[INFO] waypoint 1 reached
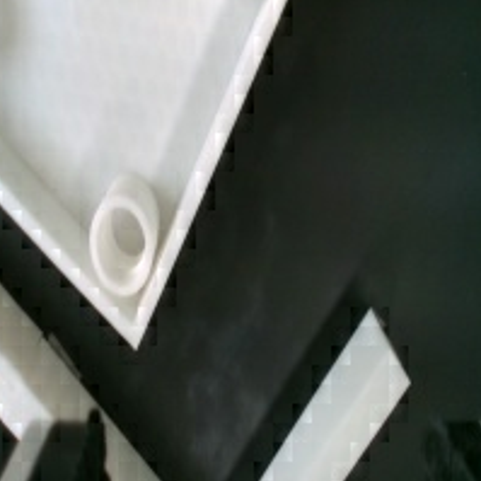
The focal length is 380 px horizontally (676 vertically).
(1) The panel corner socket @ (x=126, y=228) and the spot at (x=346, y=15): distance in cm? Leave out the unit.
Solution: 14.2
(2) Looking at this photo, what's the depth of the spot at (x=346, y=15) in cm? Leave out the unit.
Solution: 21.3
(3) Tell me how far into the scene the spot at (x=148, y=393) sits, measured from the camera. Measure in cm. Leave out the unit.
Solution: 25.2
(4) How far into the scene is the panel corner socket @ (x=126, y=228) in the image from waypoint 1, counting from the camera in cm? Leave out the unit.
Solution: 22.3
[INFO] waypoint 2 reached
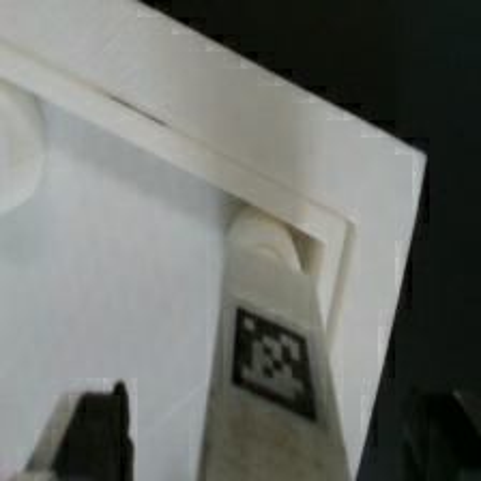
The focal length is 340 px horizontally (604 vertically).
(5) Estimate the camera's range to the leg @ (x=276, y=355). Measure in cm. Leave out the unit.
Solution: 8.8
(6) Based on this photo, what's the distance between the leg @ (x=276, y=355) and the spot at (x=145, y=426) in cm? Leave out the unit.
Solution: 10.1
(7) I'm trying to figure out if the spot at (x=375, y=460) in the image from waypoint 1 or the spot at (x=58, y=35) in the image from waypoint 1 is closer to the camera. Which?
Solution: spot at (x=58, y=35) in the image from waypoint 1
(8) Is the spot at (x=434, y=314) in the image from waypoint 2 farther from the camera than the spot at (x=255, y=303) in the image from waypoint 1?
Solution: Nope.
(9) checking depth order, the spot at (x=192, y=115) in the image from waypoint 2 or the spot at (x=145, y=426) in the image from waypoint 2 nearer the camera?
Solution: spot at (x=192, y=115) in the image from waypoint 2
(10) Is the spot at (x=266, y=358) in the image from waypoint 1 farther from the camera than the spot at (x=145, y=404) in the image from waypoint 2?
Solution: Yep.
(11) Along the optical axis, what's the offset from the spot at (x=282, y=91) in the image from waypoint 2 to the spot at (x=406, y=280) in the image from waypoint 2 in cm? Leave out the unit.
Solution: 3.4
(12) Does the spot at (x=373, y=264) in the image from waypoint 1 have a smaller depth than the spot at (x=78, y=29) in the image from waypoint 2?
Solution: Nope.
